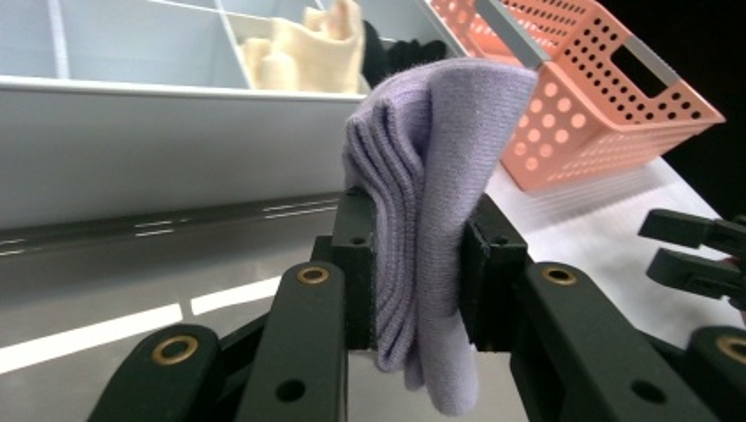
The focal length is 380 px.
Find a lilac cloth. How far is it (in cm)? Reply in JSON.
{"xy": [431, 125], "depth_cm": 8.7}
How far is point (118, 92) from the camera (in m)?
0.105
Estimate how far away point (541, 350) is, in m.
0.072
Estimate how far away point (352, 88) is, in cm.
19.3
